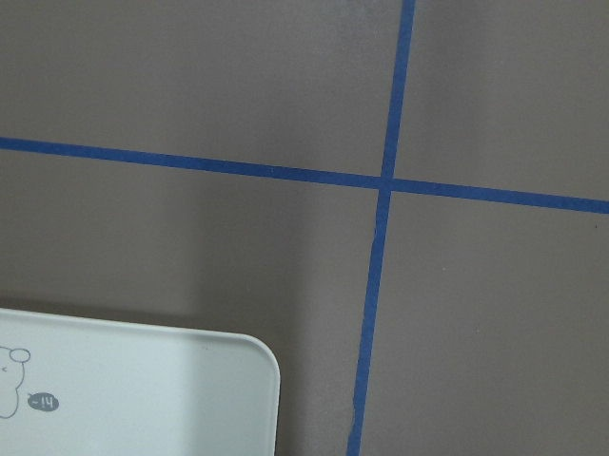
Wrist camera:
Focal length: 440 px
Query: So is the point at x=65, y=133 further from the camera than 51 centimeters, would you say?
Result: no
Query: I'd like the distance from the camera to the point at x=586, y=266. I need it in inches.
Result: About 13.4 inches.
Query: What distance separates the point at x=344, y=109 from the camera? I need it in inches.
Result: About 13.9 inches.
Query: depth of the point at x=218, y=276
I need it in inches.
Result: It's about 14.4 inches away.
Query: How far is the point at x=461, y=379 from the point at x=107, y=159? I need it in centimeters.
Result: I'd say 34.3 centimeters.
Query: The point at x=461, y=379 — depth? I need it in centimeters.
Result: That's 35.1 centimeters.
